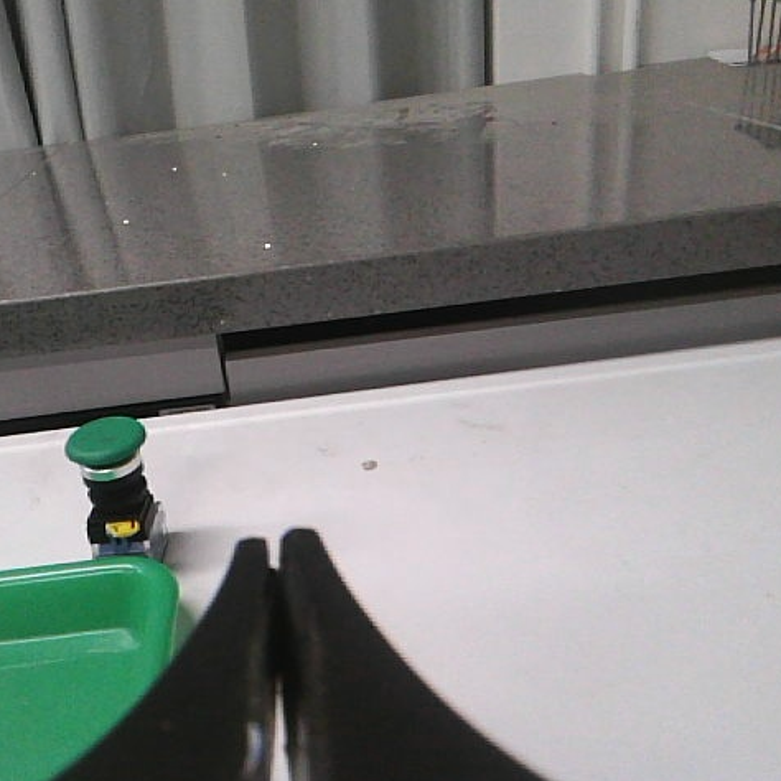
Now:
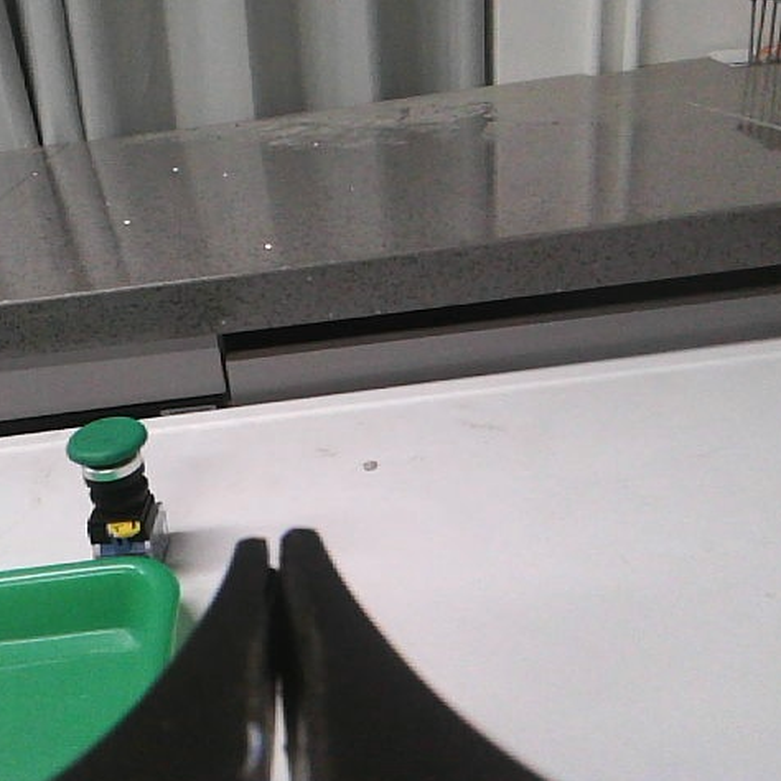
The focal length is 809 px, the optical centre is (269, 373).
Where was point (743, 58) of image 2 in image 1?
[743, 58]
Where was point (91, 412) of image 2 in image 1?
[89, 412]
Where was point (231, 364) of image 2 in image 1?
[230, 364]
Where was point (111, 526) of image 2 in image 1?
[110, 526]
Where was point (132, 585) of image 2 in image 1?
[131, 585]
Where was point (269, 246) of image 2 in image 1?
[268, 245]
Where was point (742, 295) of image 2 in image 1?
[741, 295]
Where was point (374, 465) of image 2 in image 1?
[374, 465]
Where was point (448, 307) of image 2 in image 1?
[448, 306]
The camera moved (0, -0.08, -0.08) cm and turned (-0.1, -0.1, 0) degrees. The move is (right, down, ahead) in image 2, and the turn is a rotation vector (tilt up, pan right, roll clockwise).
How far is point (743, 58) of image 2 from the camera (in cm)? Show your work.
Match in image 1: (743, 58)
Lens distortion: small
Without the rotation = (743, 58) rotated by (0.1, 0.1, 0) degrees = (745, 56)
Disparity in x = 745 - 743 = 2 px, too small to triangulate
Estimated depth ≈ 99.1 cm
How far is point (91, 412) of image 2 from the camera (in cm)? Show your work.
Match in image 1: (89, 412)
Lens distortion: small
Without the rotation = (89, 412) rotated by (0.1, 0.1, 0) degrees = (90, 411)
Disparity in x = 90 - 91 = -1 px, too small to triangulate
Estimated depth ≈ 56.3 cm
